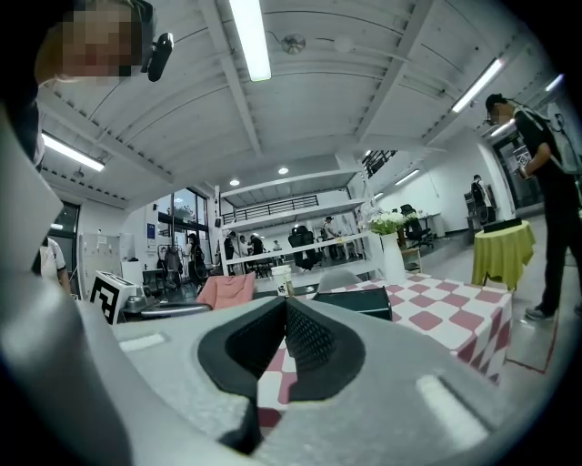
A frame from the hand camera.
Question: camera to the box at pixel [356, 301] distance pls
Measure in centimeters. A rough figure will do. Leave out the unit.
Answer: 36

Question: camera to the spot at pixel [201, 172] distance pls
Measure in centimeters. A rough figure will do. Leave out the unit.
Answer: 229

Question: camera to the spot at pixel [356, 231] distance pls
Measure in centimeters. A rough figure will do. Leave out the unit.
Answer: 407

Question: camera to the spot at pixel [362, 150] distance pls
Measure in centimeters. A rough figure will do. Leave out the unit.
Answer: 234

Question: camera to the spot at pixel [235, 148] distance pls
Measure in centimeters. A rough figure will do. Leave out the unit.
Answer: 213

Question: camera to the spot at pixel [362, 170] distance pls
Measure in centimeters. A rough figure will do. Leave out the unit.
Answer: 161

